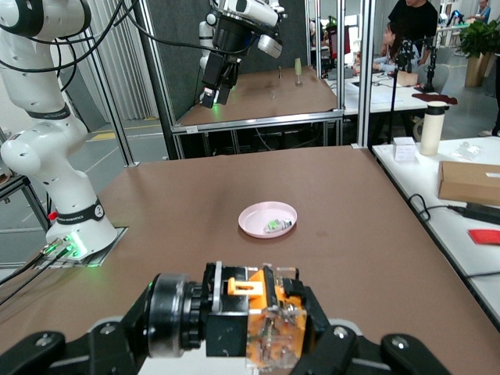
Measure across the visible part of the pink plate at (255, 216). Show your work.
Physical size: about 17.9 cm
Edge pixels: (238, 219), (296, 219)
Size in pixels = 296 - 238 = 58 px
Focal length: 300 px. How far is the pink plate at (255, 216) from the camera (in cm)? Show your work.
Distance = focal length * physical size / size in pixels = 300 * 17.9 / 58 = 92.6 cm
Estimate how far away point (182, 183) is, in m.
1.27
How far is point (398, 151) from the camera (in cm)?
121.3
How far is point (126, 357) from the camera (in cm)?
9.2
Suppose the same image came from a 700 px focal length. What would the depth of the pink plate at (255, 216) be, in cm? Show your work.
Distance = focal length * physical size / size in pixels = 700 * 17.9 / 58 = 216.0 cm
